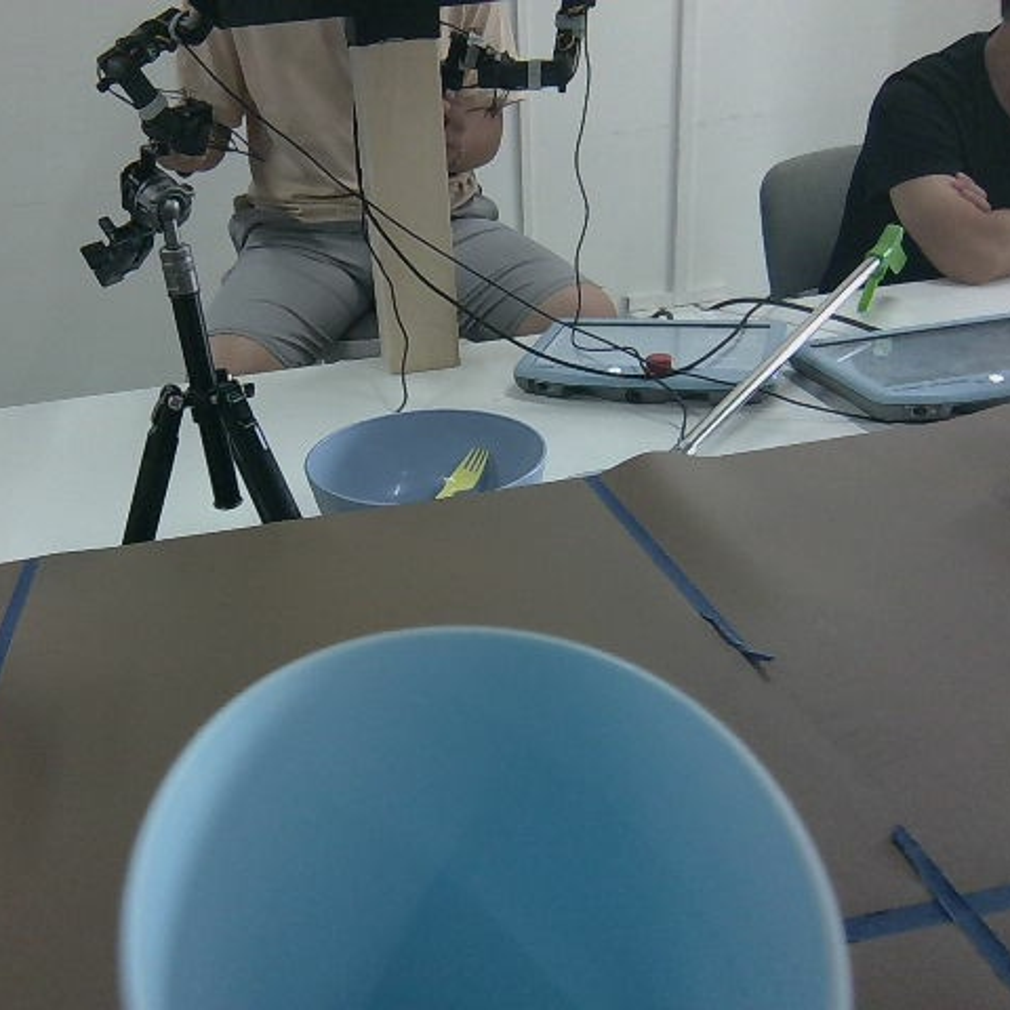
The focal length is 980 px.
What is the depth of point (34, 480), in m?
1.070
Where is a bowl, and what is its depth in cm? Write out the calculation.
Pixel: (394, 457)
Opposite edges: (306, 472), (541, 438)
Size in the image = sqrt((541 - 306)^2 + (472 - 438)^2) = 237 px
Physical size ≈ 19.7 cm
Depth = focal length * physical size / size in the image = 980 * 19.7 / 237 = 81.5 cm
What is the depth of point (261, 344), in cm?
140.2
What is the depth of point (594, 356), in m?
1.166
